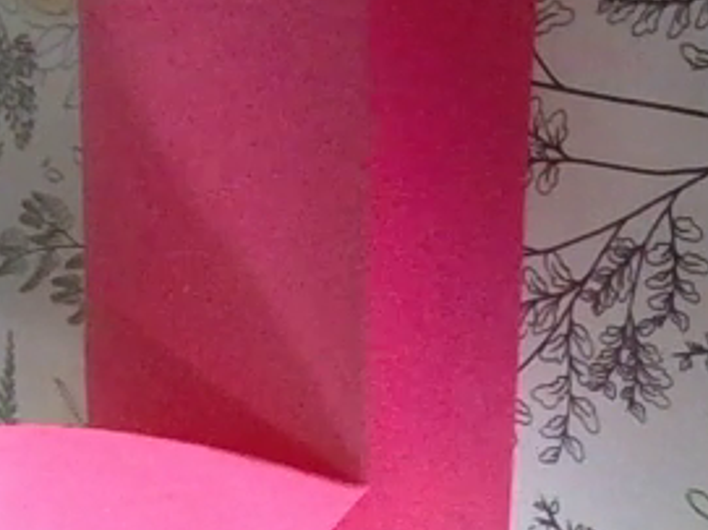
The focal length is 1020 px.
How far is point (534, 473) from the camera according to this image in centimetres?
13.1

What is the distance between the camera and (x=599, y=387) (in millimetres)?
123

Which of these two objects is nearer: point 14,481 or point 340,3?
point 340,3

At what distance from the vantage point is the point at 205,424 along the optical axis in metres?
0.17

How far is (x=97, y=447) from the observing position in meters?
0.15

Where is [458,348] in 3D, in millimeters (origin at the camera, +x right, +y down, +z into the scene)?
(14, 11, 136)

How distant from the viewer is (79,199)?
19.5 cm

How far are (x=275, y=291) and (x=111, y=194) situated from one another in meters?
0.05

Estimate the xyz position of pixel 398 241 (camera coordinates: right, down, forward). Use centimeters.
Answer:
(0.6, -0.3, 13.9)

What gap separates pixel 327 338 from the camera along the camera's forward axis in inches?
5.82

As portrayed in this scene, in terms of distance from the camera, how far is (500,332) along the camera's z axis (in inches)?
5.18

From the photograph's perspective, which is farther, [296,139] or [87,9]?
[87,9]

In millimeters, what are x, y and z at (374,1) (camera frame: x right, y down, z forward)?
(3, -36, 139)

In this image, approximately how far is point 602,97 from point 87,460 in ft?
0.30

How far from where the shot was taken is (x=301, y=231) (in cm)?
14.8

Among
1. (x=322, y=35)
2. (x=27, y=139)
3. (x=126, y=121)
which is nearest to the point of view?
(x=322, y=35)

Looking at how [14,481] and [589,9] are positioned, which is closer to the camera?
[589,9]

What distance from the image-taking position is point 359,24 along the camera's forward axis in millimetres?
134

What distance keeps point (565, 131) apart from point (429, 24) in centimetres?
2.4

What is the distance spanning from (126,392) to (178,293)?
1.13 inches

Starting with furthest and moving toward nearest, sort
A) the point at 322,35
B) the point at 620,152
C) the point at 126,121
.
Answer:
the point at 126,121 → the point at 322,35 → the point at 620,152

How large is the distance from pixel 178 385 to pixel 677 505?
0.286 ft

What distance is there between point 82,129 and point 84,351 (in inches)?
1.70
